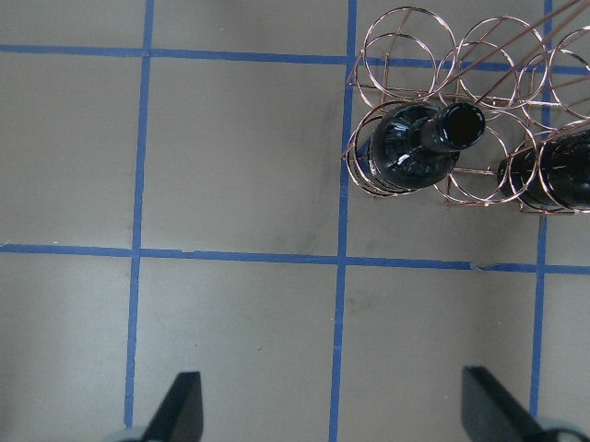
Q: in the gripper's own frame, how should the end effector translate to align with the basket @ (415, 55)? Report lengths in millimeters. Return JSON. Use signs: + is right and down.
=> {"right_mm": 127, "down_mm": -222}
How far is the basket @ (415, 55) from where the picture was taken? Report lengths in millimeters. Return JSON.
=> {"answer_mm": 507}
